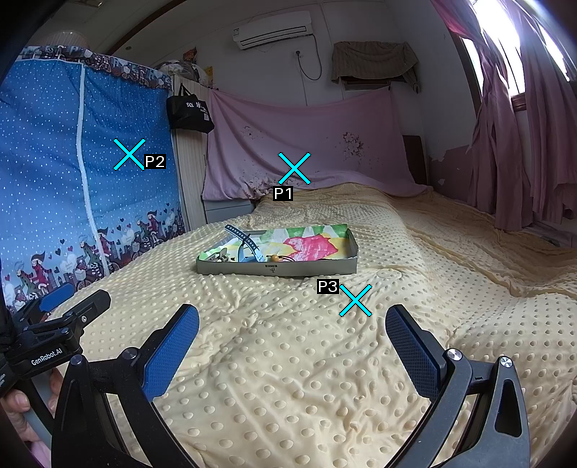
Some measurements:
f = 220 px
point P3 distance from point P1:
152.5 cm.
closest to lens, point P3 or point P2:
Point P3.
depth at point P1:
168.6 cm.
